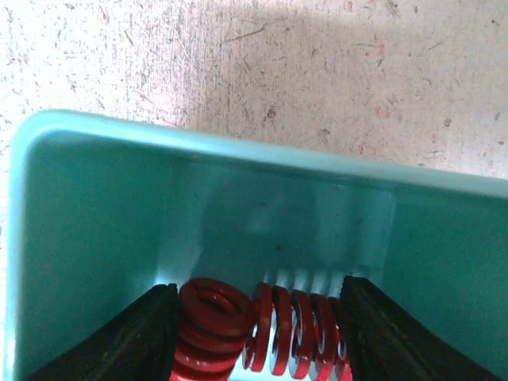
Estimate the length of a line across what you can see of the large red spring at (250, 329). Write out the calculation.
Real span: about 5.1 cm
Edges: (179, 329), (338, 329)
Apparent span = 338 - 179 = 159 px
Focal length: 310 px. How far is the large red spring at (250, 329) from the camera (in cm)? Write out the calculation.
Depth = focal length * real span / apparent span = 310 * 5.1 / 159 = 9.9 cm
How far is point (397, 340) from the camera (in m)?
0.062
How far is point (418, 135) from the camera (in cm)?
12.2
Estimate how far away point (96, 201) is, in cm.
7.3
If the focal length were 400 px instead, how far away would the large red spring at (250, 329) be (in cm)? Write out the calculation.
Depth = focal length * real span / apparent span = 400 * 5.1 / 159 = 12.8 cm
